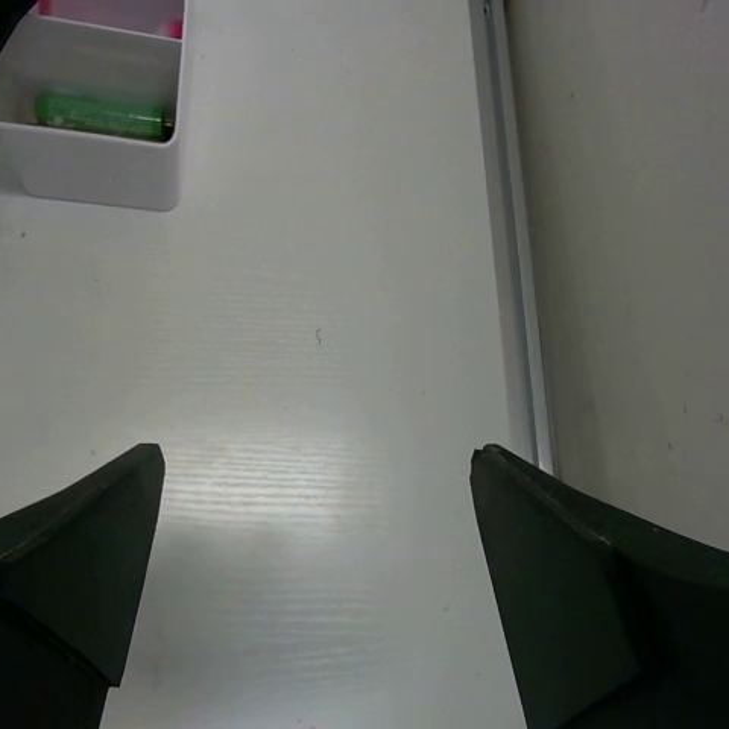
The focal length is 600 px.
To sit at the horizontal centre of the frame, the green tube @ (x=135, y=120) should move right.
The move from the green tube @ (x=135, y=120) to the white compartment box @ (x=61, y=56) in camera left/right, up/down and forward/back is 3.0 cm left, 2.1 cm up and 2.9 cm back.
